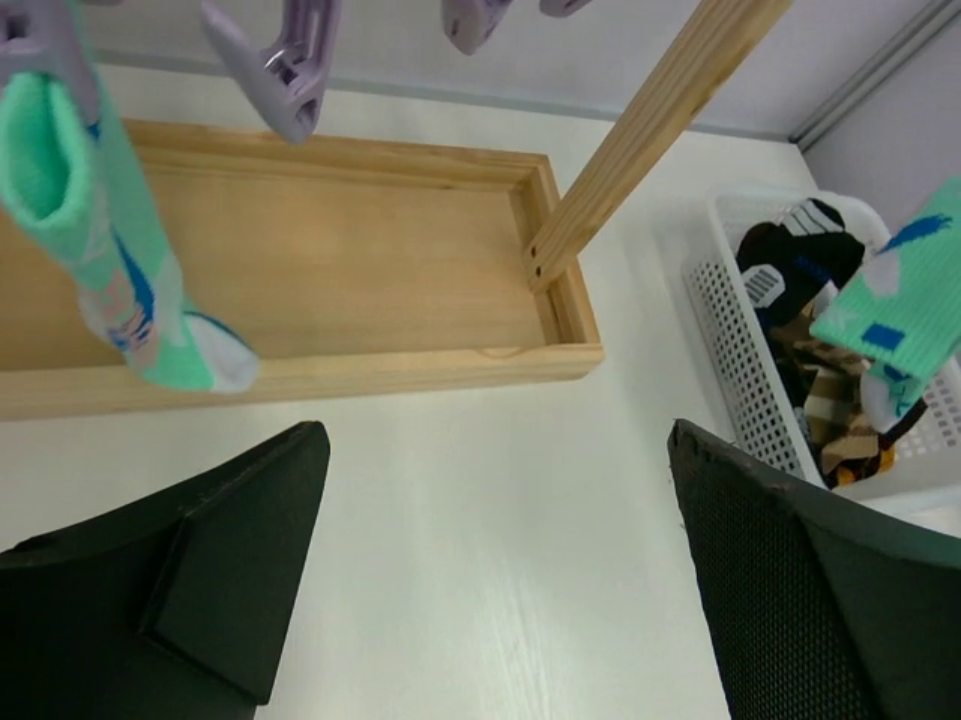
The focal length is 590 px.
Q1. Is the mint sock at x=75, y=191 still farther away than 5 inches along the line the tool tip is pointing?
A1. no

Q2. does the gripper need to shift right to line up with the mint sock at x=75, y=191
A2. no

